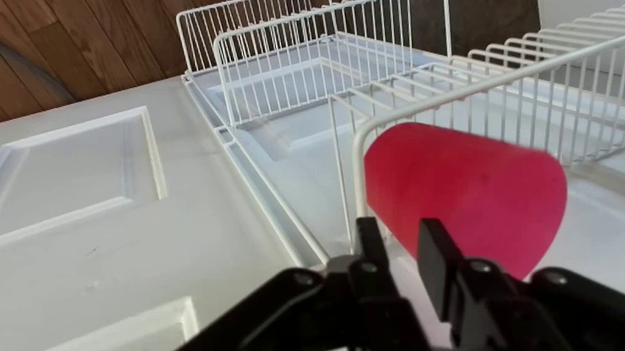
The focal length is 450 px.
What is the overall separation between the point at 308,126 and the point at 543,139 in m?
0.273

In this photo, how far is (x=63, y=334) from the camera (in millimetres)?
330

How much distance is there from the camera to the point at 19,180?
2.110ft

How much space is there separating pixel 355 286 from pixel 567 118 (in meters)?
0.388

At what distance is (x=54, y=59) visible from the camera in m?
0.860

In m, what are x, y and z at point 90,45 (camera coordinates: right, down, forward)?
(-0.421, -0.246, 0.871)

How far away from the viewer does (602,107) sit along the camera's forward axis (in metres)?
0.411

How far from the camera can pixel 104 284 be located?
0.376 meters

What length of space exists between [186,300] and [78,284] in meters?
0.118

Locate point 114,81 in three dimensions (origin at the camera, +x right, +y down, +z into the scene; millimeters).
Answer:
(-394, -187, 911)

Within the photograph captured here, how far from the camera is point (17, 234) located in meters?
0.502

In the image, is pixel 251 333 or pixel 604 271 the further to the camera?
pixel 604 271

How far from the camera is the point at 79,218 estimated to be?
49.8cm

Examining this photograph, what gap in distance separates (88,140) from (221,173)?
0.344m

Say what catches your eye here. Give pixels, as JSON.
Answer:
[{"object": "pink cup", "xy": [470, 186]}]

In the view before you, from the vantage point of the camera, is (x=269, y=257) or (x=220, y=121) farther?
(x=220, y=121)

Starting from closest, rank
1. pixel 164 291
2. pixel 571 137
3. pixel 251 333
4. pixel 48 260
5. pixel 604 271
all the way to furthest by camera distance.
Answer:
1. pixel 251 333
2. pixel 604 271
3. pixel 164 291
4. pixel 571 137
5. pixel 48 260

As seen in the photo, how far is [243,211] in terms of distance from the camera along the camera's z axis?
42.4cm
